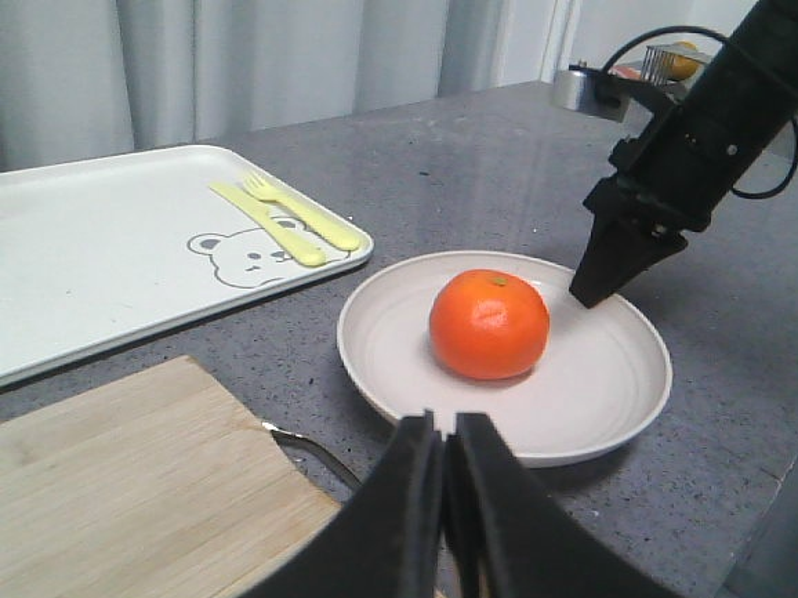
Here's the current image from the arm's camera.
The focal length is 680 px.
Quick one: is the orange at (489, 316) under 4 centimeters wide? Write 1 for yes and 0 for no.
0
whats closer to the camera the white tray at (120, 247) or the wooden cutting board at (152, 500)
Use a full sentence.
Out of the white tray at (120, 247) and the wooden cutting board at (152, 500), closest to the camera is the wooden cutting board.
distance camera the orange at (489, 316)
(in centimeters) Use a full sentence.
The camera sees the orange at (489, 316) at a depth of 39.4 centimeters.
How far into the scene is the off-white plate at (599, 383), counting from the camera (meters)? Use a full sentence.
The z-distance from the camera to the off-white plate at (599, 383) is 0.426 meters.
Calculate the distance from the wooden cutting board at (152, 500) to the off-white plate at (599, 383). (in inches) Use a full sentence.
The off-white plate at (599, 383) lies at a distance from the wooden cutting board at (152, 500) of about 10.3 inches.
